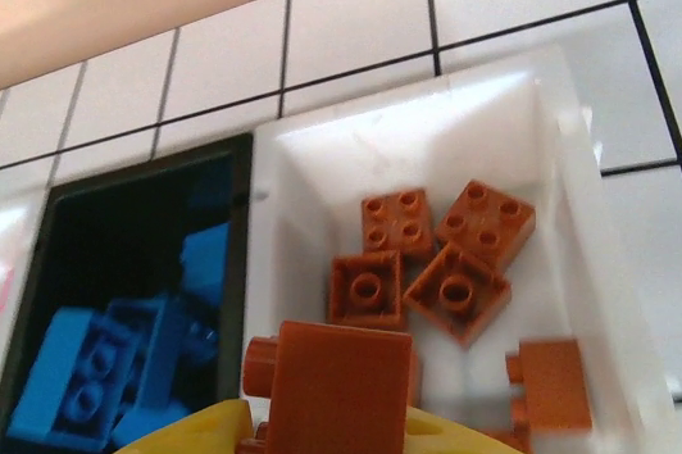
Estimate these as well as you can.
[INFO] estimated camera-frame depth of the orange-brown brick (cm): 6.0
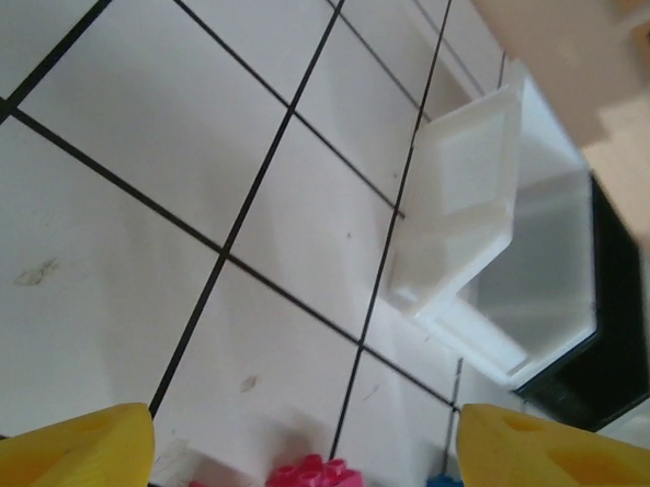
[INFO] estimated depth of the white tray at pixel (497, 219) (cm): 22.3
